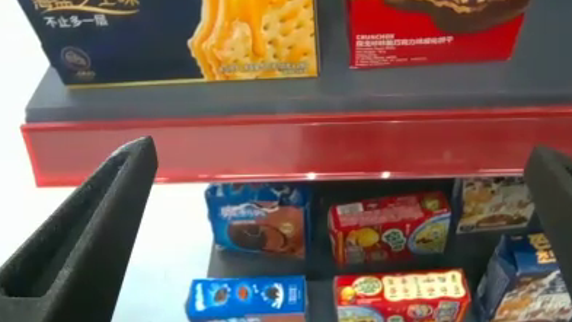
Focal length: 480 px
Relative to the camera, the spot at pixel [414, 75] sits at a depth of 28.1 centimeters.
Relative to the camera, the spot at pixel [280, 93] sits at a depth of 28.0 centimeters.
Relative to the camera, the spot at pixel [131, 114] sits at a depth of 28.8 centimeters.
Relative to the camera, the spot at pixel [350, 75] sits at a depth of 28.5 centimeters.
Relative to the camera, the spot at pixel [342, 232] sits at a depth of 55.5 centimeters.
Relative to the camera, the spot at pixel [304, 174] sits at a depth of 28.8 centimeters.
